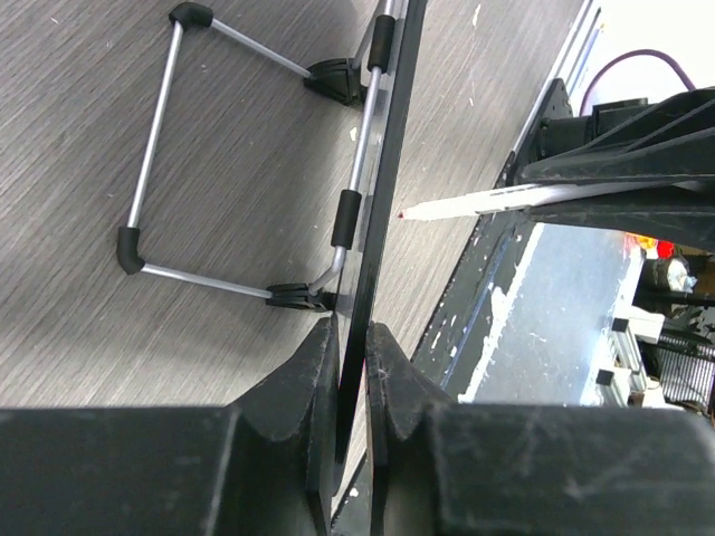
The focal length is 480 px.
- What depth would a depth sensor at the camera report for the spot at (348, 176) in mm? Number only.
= 380
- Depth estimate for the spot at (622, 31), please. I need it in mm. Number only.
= 775
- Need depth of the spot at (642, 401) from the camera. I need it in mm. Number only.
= 1056
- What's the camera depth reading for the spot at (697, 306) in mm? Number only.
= 3153
